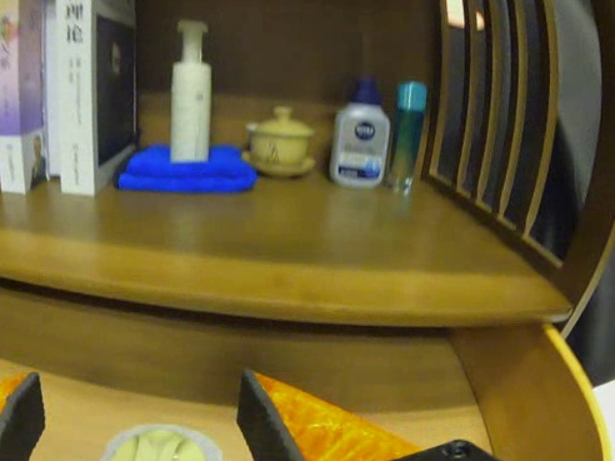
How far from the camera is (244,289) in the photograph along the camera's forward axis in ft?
0.76

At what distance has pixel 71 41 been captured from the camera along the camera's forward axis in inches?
10.88

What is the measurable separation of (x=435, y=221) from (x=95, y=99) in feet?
1.14

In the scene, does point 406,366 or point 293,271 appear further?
point 406,366

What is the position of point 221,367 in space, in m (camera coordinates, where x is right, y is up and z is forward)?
(-0.059, -0.121, 0.293)

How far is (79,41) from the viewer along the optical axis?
0.28 meters

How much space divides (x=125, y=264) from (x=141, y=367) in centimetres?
10.4

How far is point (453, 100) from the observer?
486mm

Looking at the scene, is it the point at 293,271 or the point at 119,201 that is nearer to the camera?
the point at 293,271

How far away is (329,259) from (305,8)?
15.56 inches

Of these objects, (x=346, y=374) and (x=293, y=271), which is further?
(x=346, y=374)

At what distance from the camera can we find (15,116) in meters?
0.28

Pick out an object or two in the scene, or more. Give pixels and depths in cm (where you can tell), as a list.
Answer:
- countertop (219, 252): 27.0 cm
- pulled-out drawer (506, 377)

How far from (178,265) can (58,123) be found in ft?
0.76

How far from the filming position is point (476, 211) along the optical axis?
1.373ft

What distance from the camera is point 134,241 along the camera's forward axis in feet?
0.86

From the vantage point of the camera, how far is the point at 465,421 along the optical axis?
0.898 ft

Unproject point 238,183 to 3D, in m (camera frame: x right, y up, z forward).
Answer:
(-0.067, 0.053, 0.394)
